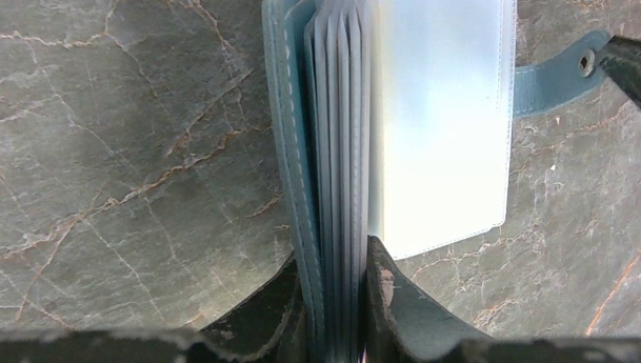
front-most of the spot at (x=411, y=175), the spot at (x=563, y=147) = the spot at (x=411, y=175)
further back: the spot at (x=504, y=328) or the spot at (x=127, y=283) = the spot at (x=504, y=328)
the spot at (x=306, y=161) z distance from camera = 0.100 meters
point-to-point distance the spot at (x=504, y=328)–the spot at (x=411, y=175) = 0.130 meters
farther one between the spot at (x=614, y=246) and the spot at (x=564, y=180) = the spot at (x=614, y=246)
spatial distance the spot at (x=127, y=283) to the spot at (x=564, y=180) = 0.207 meters
